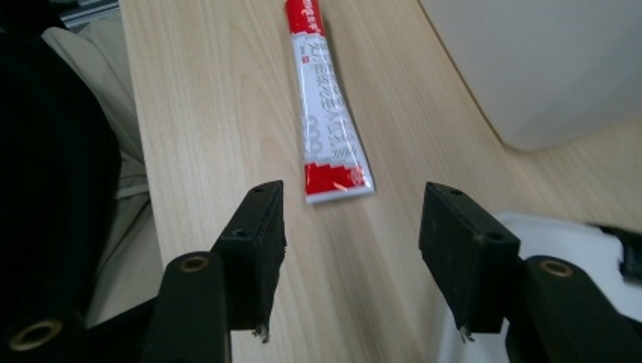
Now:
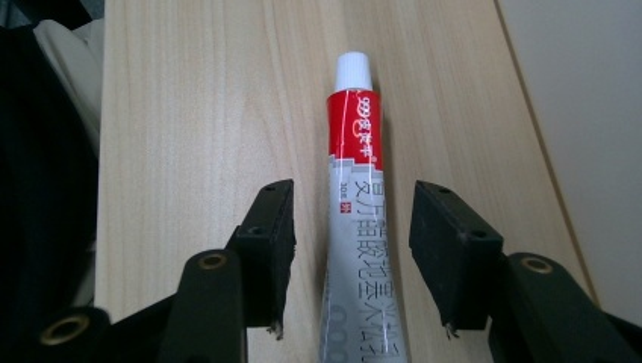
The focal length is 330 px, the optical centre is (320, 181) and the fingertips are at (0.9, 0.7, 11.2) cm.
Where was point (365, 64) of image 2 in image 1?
out of view
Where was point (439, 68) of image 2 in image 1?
out of view
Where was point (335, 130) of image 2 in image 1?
[291, 18]
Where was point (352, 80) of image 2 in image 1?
out of view
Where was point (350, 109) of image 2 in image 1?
[298, 4]
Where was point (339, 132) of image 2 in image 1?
[294, 18]
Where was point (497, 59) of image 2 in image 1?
out of view
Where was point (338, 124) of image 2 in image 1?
[293, 14]
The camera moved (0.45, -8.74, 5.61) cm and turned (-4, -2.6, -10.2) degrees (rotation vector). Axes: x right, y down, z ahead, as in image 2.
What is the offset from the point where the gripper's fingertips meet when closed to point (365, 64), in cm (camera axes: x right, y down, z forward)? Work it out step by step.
Same point in image 1: out of view, so can't triangulate
Depth by eye ≈ 12.8 cm
Right of the camera = (x − centre x) × depth ÷ focal length = (365 − 320) × 12.8 ÷ 330 = 1.7 cm
Down from the camera = (y − centre y) × depth ÷ focal length = (64 − 181) × 12.8 ÷ 330 = -4.5 cm
From the fingertips = (right, down, depth) − fingertips = (1.7, -4.5, 12.8) − (0.9, 0.7, 11.2) = (0.8, -5.2, 1.6) cm
Between the fingers? no
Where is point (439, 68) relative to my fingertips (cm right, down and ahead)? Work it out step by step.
Same point in image 1: out of view, so can't triangulate
Depth by eye ≈ 14.6 cm
Right of the camera = (x − centre x) × depth ÷ focal length = (439 − 320) × 14.6 ÷ 330 = 5.3 cm
Down from the camera = (y − centre y) × depth ÷ focal length = (68 − 181) × 14.6 ÷ 330 = -5.0 cm
From the fingertips = (right, down, depth) − fingertips = (5.3, -5.0, 14.6) − (0.9, 0.7, 11.2) = (4.4, -5.7, 3.4) cm
Between the fingers? no
